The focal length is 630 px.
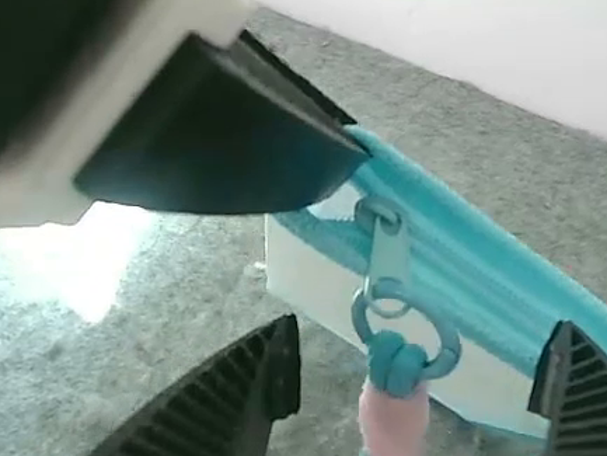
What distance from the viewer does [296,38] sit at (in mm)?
581

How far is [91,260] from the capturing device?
395mm

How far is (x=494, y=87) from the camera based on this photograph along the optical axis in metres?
0.51

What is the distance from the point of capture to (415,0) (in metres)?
0.52

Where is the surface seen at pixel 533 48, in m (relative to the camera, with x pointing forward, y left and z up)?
(0.469, -0.175, 0.137)

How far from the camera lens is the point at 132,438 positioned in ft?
0.30

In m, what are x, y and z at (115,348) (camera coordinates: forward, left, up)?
(0.348, 0.100, -0.064)

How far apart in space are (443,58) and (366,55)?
0.230 feet

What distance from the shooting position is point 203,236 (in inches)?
16.18

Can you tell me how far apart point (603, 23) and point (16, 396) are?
428 millimetres

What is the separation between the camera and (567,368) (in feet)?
0.32

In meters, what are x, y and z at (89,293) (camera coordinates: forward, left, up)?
(0.374, 0.122, -0.038)

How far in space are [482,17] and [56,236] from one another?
349 millimetres

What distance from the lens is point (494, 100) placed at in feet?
1.66

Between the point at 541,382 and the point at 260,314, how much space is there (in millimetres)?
274

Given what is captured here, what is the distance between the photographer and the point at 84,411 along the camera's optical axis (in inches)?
12.88

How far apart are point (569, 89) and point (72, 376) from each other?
39.0 centimetres
